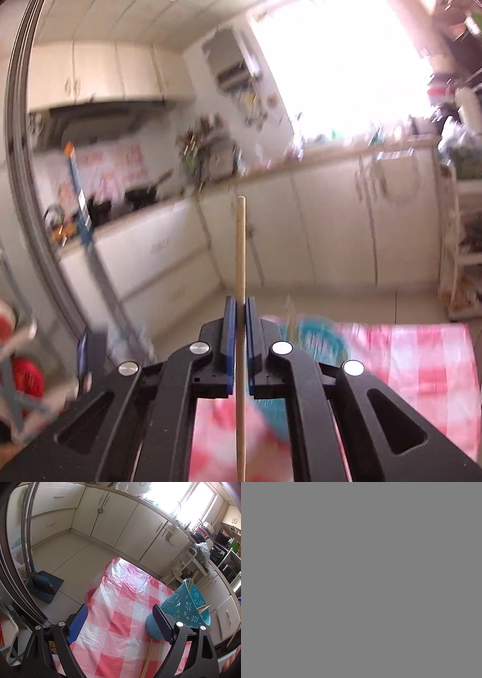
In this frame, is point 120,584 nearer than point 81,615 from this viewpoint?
No

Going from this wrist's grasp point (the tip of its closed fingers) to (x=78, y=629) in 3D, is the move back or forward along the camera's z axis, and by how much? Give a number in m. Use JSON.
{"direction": "back", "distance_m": 0.052}

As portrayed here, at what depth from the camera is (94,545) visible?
1146 millimetres

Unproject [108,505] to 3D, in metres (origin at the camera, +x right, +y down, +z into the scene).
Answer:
(-0.129, -0.841, 0.804)

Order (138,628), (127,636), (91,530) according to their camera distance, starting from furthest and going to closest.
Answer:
(91,530)
(138,628)
(127,636)

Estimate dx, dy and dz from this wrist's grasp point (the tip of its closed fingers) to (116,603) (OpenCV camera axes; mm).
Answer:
(-9, 28, 111)

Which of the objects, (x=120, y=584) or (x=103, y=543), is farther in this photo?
(x=103, y=543)

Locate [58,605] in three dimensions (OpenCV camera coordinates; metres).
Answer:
(-0.422, 0.173, 0.524)

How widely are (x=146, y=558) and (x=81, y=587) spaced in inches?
33.09

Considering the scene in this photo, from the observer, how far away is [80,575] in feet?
2.510

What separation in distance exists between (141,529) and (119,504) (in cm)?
38.9

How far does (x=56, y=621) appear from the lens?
0.451m

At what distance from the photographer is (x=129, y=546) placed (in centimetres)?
108.4

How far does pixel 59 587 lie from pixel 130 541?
2.932 ft

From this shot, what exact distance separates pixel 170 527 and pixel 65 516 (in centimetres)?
123.0

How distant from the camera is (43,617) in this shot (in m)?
0.374

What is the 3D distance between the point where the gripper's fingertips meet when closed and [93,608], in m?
0.098

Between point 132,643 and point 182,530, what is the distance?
112.8 cm

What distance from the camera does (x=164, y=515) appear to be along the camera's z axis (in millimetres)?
729

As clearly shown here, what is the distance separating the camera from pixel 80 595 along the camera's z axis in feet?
2.153

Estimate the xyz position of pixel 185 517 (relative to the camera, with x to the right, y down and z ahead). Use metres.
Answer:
(1.130, -1.073, 1.000)

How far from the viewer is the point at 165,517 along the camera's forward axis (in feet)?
2.420

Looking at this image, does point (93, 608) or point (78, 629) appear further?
point (93, 608)

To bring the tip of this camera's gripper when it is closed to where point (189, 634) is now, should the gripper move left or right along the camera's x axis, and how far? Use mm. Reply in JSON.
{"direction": "right", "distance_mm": 60}

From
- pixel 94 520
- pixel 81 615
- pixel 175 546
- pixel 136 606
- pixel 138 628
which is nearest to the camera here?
pixel 81 615

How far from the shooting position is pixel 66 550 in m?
0.870

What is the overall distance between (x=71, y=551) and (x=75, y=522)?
0.503m
